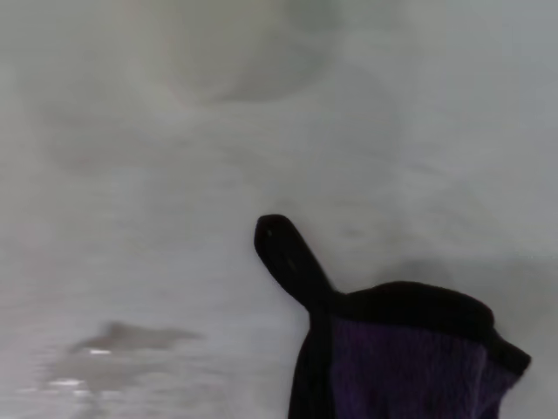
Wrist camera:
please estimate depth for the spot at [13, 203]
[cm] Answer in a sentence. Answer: The spot at [13, 203] sits 19.7 cm from the camera.
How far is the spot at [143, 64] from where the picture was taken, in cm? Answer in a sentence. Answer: In this image, the depth of the spot at [143, 64] is roughly 20.7 cm.
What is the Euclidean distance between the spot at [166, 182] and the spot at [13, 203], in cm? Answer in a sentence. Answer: The real-world distance between the spot at [166, 182] and the spot at [13, 203] is approximately 5.6 cm.
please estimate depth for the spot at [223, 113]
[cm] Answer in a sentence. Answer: Looking through the camera, the spot at [223, 113] is about 21.3 cm away.
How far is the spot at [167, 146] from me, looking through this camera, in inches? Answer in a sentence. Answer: The estimated depth of the spot at [167, 146] from the camera is 8.1 in.
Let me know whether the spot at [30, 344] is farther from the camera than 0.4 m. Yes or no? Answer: no
